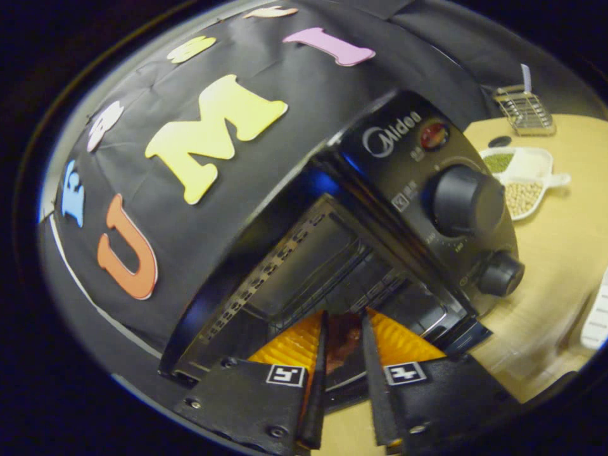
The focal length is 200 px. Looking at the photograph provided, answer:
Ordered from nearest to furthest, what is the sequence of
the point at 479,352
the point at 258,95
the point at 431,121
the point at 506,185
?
the point at 431,121 < the point at 479,352 < the point at 506,185 < the point at 258,95

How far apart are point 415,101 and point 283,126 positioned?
0.445m

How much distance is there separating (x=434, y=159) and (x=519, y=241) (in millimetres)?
188

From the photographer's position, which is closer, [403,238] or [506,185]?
[403,238]

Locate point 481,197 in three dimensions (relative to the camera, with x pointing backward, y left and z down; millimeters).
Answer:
(-54, -65, -14)

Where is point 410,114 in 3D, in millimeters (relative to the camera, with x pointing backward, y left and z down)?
(-57, -37, -49)

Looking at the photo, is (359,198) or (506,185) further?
(506,185)

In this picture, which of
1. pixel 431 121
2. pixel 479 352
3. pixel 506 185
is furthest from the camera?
pixel 506 185

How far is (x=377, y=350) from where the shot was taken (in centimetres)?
7.4

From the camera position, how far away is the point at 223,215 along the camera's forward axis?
45.3cm

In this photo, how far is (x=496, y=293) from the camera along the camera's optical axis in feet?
0.241

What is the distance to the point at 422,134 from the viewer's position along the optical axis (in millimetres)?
59

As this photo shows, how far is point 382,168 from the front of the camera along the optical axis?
61mm

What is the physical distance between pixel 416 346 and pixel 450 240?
2.43 inches

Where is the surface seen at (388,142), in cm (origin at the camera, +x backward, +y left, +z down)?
(-5.9, -2.7, -3.4)

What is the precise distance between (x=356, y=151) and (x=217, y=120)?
21.09 inches

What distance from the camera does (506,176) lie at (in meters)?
0.167

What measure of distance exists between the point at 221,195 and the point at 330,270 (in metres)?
0.323

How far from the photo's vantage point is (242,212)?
453 mm

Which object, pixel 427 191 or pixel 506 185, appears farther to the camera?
pixel 506 185

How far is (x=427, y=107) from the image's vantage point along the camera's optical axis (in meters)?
0.056

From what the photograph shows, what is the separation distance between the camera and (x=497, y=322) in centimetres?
9.3

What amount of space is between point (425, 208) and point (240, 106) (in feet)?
1.805
